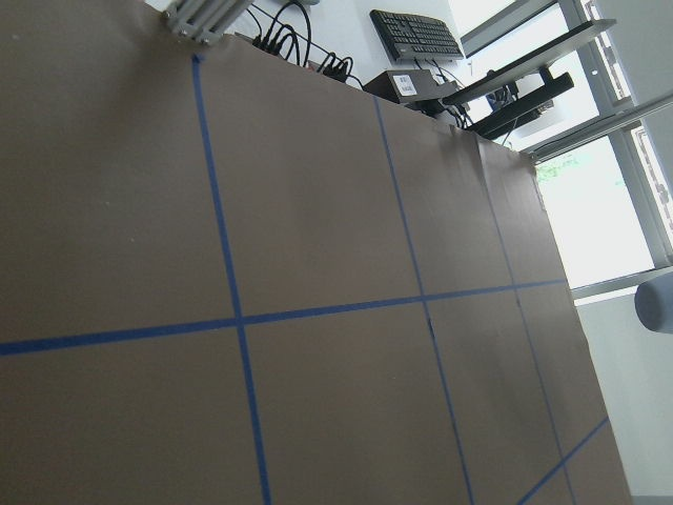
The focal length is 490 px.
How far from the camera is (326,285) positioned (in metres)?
0.678

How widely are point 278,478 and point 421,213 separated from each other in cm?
55.9

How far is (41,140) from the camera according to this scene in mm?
453

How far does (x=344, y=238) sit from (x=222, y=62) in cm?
29.8

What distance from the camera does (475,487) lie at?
2.628 ft

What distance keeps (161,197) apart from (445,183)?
66.9cm

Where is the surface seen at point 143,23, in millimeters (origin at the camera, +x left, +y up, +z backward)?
(229, 275, -579)

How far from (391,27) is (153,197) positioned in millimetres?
961

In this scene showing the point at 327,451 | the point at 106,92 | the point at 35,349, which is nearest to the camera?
the point at 35,349

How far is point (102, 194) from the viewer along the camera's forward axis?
18.94 inches

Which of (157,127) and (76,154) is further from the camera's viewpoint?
(157,127)

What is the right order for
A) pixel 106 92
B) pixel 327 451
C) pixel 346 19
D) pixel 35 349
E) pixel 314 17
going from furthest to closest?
1. pixel 346 19
2. pixel 314 17
3. pixel 327 451
4. pixel 106 92
5. pixel 35 349

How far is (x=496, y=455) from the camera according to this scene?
87.9 centimetres

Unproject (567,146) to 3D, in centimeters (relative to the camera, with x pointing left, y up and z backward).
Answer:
(-67.1, 31.4, -142.0)

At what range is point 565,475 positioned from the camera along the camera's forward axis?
3.475 feet

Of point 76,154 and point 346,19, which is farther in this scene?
point 346,19

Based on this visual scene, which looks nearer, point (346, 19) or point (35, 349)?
point (35, 349)

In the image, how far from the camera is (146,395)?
1.496ft

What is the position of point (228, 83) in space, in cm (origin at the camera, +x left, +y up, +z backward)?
(14.4, 22.9, -65.3)

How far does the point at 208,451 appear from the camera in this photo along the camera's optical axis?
48.4 cm

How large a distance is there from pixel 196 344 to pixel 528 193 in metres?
1.183

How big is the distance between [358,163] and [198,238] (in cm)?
36.0

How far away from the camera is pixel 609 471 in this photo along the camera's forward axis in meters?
1.252
